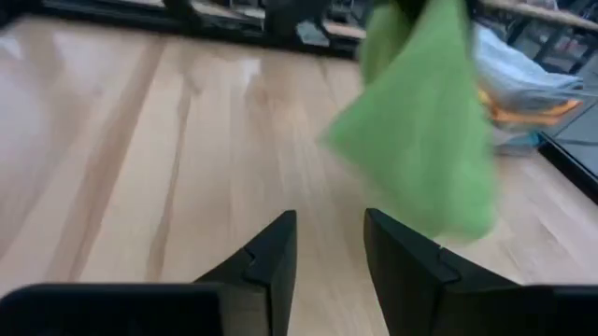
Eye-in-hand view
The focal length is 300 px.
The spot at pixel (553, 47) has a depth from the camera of 2859 mm.
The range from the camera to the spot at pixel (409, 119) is 181 mm.
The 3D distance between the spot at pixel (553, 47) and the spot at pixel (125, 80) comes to 3783 mm.
